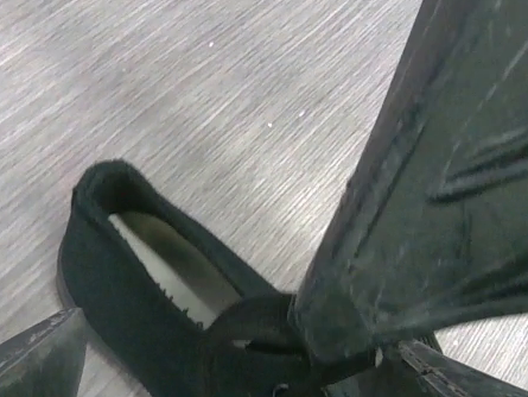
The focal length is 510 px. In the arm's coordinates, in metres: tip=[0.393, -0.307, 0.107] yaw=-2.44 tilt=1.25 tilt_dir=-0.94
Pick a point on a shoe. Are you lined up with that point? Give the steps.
Shoe: at (182, 307)
Spot straight below the gripper: (196, 345)
Gap right in the picture ≈ -0.006 m
Gap up in the picture ≈ 0.015 m
Picture right, in the arm's axes = (cos(yaw), sin(yaw)) = (cos(-2.44), sin(-2.44)) = (-0.764, -0.645)
Picture up, in the arm's axes = (-sin(yaw), cos(yaw)) = (0.645, -0.764)
Move = gap right × picture right + gap up × picture up = -0.006 × (-0.764, -0.645) + 0.015 × (0.645, -0.764) = (0.014, -0.008) m
Target = tip + move = (0.393, -0.307) + (0.014, -0.008) = (0.407, -0.315) m
Distance to move = √(0.014² + (-0.008)²) = 0.016 m
Lined up (within 0.02 m)? 0.016 < 0.02, so yes
